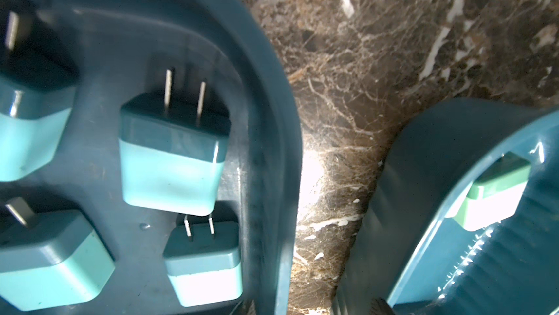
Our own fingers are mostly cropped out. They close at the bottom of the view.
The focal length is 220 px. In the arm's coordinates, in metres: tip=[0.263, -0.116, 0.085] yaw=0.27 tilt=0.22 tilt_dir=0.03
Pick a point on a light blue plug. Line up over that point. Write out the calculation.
Light blue plug: pixel (55, 259)
Spot straight below the gripper: (288, 209)
Gap right in the picture: about -0.118 m
Gap up in the picture: about 0.008 m (as if seen from straight overhead; perspective puts the point's pixel below the landing spot)
Picture right, in the arm's axes = (cos(yaw), sin(yaw)) = (cos(0.27), sin(0.27)) = (0.964, 0.267)
Picture up, in the arm's axes = (-sin(yaw), cos(yaw)) = (-0.267, 0.964)
Move = gap right * picture right + gap up * picture up = -0.118 * (0.964, 0.267) + 0.008 * (-0.267, 0.964) = (-0.116, -0.024) m
New position = tip + move = (0.263, -0.116) + (-0.116, -0.024) = (0.147, -0.140) m
Distance to move = sqrt((-0.116)^2 + (-0.024)^2) = 0.118 m
Lined up to begin with (within 0.02 m)? 0.118 >= 0.02, so no
